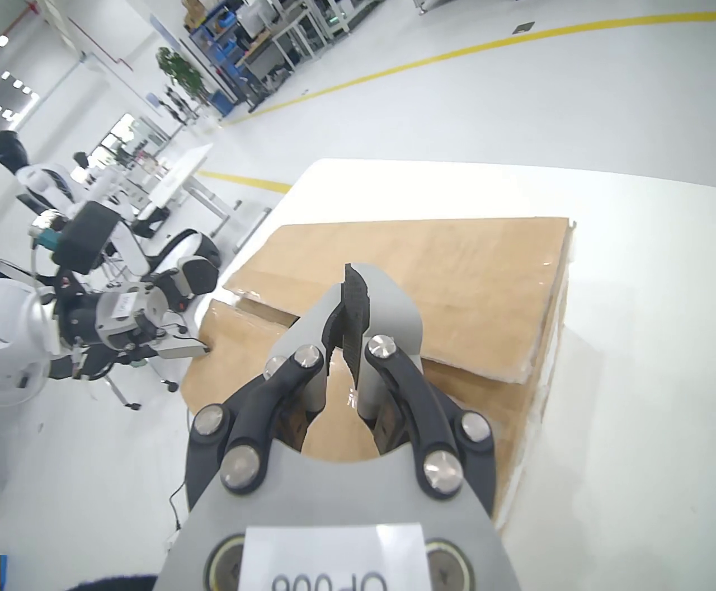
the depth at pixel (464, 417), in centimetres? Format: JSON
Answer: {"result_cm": 7}
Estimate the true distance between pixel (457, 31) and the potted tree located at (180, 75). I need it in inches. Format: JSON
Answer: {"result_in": 191}
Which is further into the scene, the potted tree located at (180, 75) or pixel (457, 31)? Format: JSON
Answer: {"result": "potted tree located at (180, 75)"}
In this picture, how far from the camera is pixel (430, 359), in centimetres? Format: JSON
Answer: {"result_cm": 16}
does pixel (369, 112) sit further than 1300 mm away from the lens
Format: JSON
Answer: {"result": true}
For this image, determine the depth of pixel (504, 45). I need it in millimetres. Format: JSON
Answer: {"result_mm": 1603}
